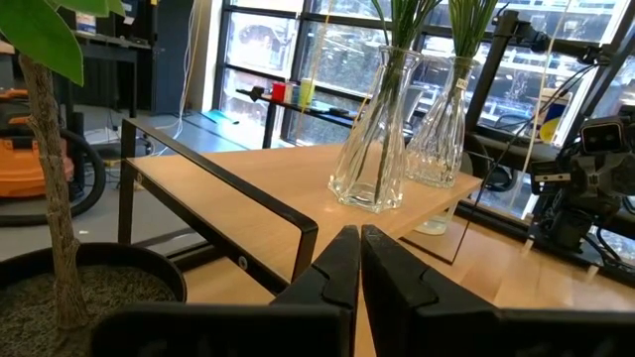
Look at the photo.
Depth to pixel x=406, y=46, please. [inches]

roughly 10.0 inches

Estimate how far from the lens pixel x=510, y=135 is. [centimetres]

roughly 102.7 centimetres

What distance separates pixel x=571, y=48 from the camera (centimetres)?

roughly 108.5 centimetres

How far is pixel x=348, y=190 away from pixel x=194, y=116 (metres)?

roughly 4.845 metres

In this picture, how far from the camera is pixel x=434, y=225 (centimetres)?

roughly 62.5 centimetres

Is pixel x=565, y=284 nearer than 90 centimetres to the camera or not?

yes

